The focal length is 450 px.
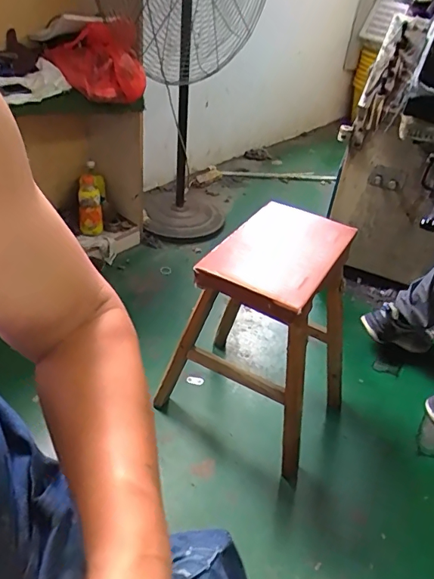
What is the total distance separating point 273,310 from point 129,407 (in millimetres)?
545

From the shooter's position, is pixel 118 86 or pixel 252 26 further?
pixel 252 26

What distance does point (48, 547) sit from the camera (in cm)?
37.5

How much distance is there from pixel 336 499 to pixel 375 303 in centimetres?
81.6

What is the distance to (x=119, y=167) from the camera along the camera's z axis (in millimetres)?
1763

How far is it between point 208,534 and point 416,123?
3.955 ft

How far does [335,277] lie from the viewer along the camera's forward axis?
107.9 cm

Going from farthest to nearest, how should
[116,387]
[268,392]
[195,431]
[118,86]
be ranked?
[118,86] → [195,431] → [268,392] → [116,387]

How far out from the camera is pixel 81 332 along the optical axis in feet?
1.113

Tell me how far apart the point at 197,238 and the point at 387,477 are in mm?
1176

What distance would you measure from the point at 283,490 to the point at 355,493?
187 mm

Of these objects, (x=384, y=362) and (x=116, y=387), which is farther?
(x=384, y=362)

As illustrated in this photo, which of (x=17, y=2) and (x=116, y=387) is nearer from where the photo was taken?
(x=116, y=387)

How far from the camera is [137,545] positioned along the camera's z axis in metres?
0.254

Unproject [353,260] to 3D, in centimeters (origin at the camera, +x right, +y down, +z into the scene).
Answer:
(55.7, -11.9, 184.4)

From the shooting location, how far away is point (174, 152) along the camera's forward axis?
2025mm

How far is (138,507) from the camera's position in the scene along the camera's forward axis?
0.893 feet

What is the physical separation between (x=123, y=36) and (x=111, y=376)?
1.357 m

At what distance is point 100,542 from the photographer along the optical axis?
25.8 centimetres

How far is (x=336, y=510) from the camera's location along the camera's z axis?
41.54 inches

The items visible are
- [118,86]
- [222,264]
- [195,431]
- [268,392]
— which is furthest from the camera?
[118,86]

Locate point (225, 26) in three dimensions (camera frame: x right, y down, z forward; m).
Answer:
(0.035, -1.044, 1.796)

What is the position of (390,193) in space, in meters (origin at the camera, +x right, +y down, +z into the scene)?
(0.618, -0.343, 1.611)
